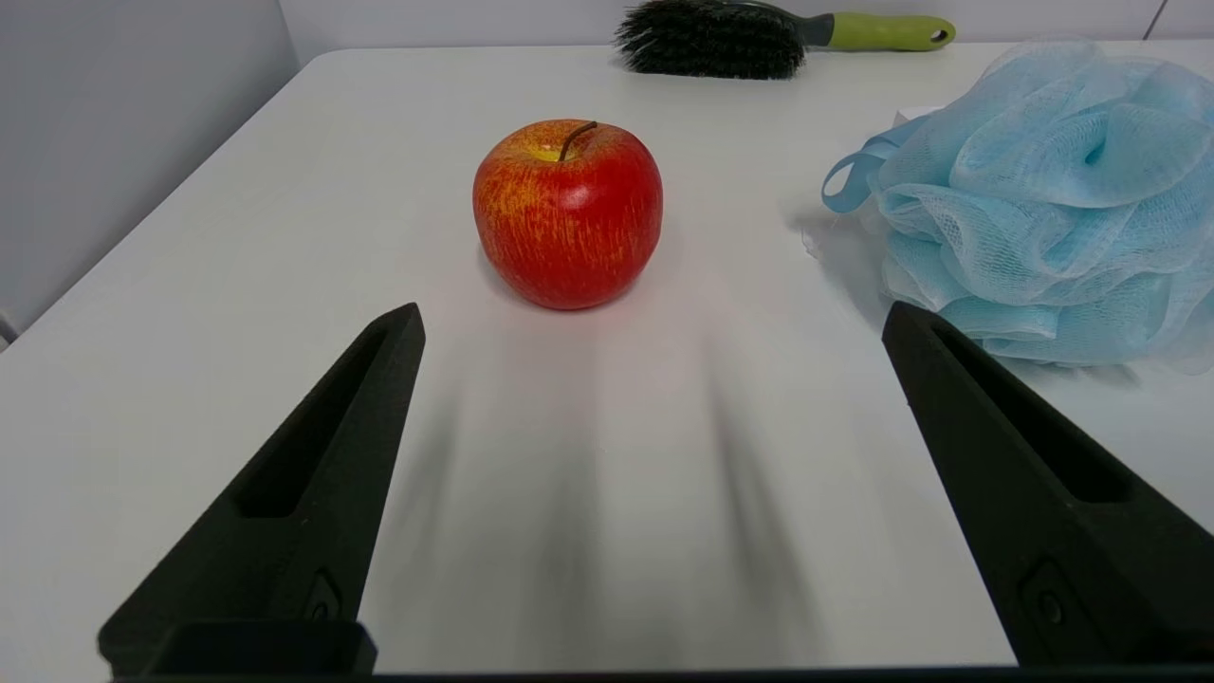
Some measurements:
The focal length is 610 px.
**Held up as a printed transparency and seen from its printed side, which side of the apple at pixel (568, 213) would the blue bath pouf at pixel (1034, 200) be on, right or left?**
right

**If I tell you to grab whichever is farther right in the image, which do you take, the apple at pixel (568, 213) or the blue bath pouf at pixel (1034, 200)?**
the blue bath pouf

